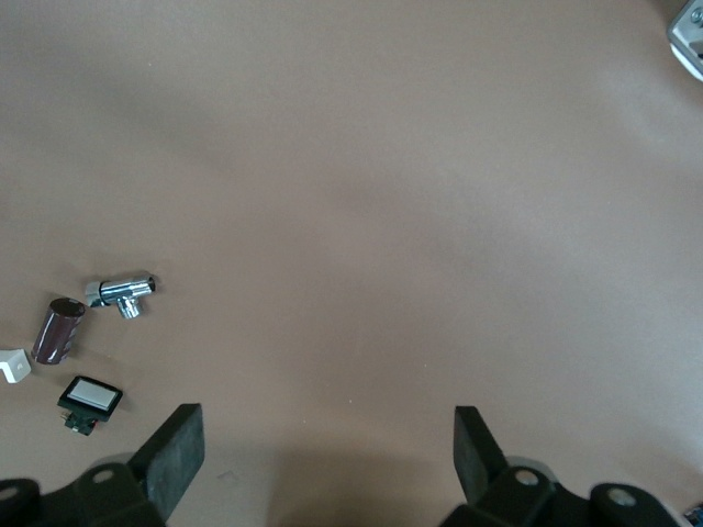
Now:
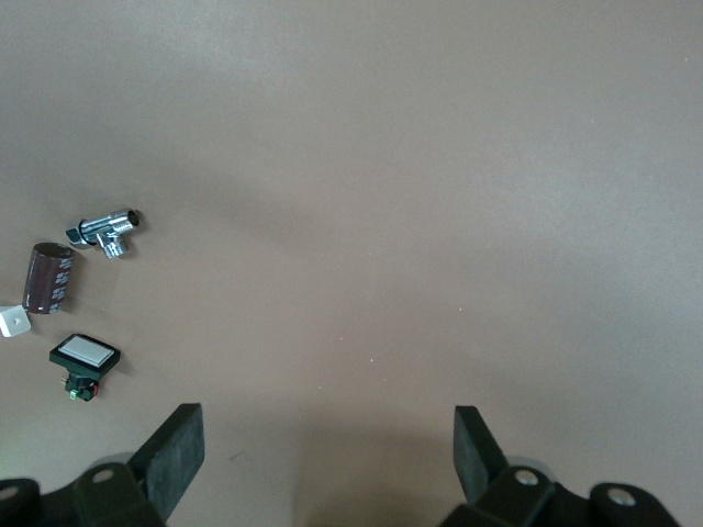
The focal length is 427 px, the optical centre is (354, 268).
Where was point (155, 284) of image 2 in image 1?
[164, 337]
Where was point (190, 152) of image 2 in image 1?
[211, 230]
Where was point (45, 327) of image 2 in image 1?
[46, 370]
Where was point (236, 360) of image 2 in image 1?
[233, 400]
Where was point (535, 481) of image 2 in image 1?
on the gripper
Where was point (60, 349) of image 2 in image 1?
[69, 395]
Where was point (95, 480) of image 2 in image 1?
on the gripper
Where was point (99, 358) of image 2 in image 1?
[107, 402]
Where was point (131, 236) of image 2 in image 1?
[146, 298]
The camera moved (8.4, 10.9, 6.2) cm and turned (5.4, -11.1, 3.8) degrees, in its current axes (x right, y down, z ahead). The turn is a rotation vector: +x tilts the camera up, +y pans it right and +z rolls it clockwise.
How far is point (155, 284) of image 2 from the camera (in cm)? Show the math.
In image 1: (164, 337)
Lens distortion: small
Corrected for the turn = (164, 337) rotated by (-5.4, 11.1, -3.8) degrees = (259, 383)
Disparity in x = 259 - 155 = 104 px
Pixels from centre = 259 - 354 = -95 px
Depth = (focal length * move right - pixels from centre * move ahead) / disparity = (427 * 8.4 - (-95) * 6.2) / 104 = (3586.8 - (-589)) / 104 = 4175.8 / 104 = 40.2 cm
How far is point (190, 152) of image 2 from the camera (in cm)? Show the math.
In image 1: (211, 230)
Lens distortion: small
Corrected for the turn = (211, 230) rotated by (-5.4, 11.1, -3.8) degrees = (298, 278)
Disparity in y = 278 - 152 = 126 px
Pixels from centre = 278 - 268 = 10 px
Depth = (focal length * move down - pixels from centre * move ahead) / disparity = (427 * 10.9 - 10 * 6.2) / 126 = (4654.3 - 62) / 126 = 4592.3 / 126 = 36.4 cm
